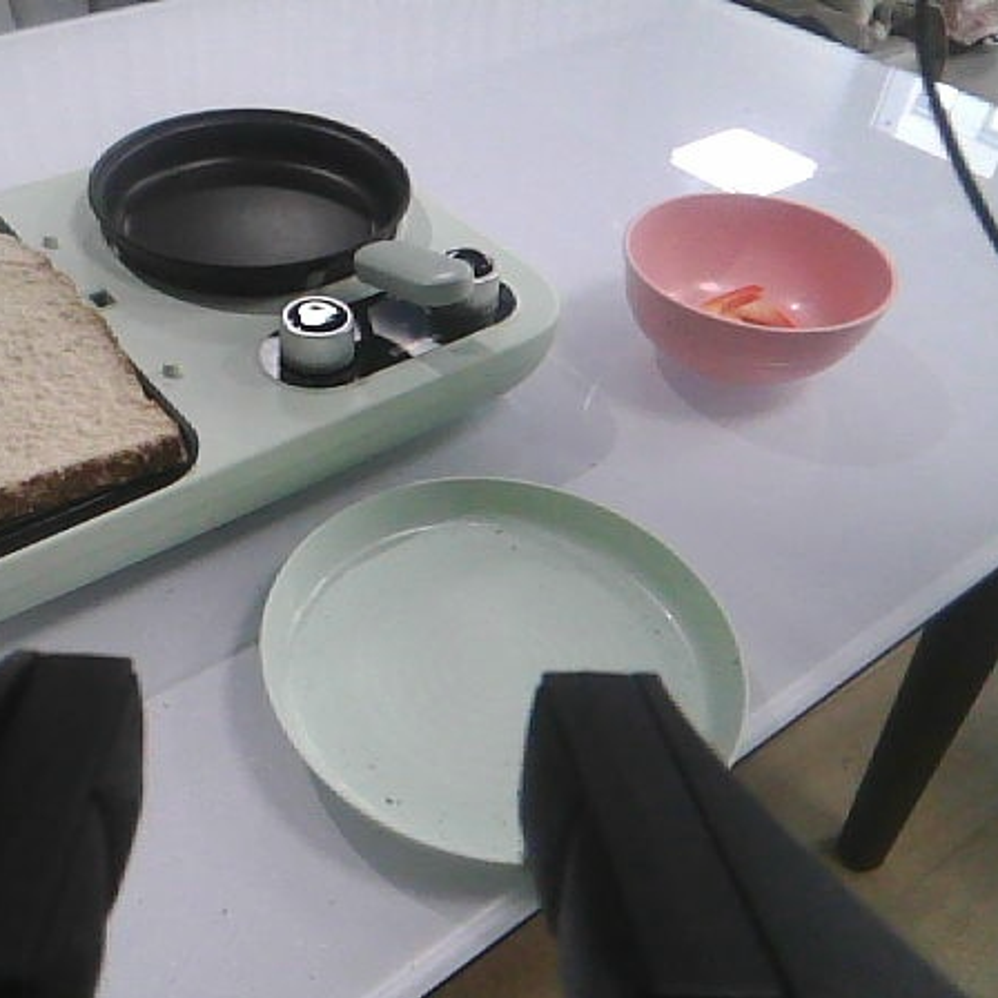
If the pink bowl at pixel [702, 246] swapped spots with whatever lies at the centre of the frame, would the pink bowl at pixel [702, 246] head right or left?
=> Left
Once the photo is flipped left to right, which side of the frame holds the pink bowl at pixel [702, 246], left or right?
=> Left
